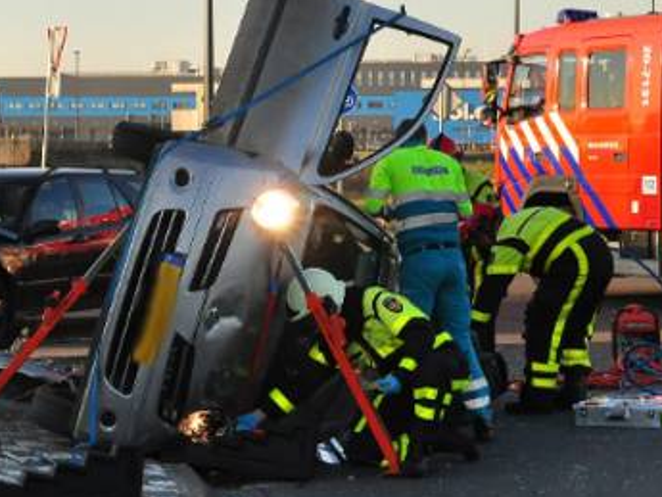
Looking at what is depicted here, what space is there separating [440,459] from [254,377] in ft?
3.45

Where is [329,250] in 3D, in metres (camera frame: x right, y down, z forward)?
(-0.01, 0.01, 11.42)

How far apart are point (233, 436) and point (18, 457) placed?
1032 mm

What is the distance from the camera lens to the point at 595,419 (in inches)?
470

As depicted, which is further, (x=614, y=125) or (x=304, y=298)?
(x=614, y=125)

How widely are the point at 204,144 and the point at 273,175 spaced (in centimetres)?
38

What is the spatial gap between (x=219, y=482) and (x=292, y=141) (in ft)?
6.13

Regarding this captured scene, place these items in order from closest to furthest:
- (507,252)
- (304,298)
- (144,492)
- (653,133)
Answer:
1. (144,492)
2. (304,298)
3. (507,252)
4. (653,133)

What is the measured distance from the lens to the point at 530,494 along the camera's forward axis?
9432 millimetres

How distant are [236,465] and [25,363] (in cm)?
285

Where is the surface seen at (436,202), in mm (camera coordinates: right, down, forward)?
(605, -265, 11541)

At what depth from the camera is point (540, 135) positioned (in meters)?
22.4

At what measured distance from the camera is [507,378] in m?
13.5

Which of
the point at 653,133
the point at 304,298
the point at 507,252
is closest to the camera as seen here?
the point at 304,298

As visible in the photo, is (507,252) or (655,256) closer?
(507,252)

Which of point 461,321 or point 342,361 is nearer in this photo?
point 342,361

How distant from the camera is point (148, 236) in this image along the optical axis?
9.72m

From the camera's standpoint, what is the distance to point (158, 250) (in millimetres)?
9679

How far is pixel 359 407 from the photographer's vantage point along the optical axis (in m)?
9.84

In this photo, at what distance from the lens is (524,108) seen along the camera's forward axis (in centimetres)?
2259

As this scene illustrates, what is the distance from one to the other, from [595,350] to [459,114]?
1842cm

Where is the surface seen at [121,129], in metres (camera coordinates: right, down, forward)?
(-1.08, -0.61, 10.26)

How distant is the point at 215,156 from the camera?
388 inches
